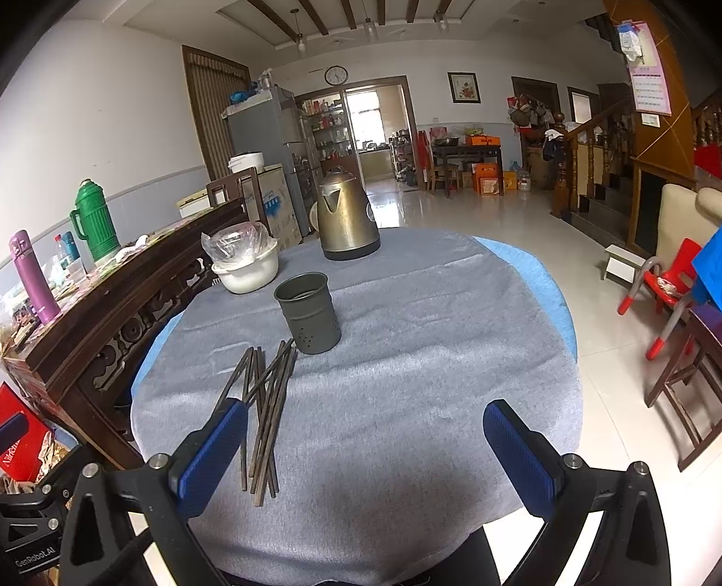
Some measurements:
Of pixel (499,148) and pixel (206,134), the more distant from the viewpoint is pixel (499,148).
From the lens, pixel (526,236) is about 2.2 m away.
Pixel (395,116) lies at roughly 4.1 m from the camera.
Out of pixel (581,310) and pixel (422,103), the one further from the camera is pixel (422,103).
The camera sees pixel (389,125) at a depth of 4.2 m.
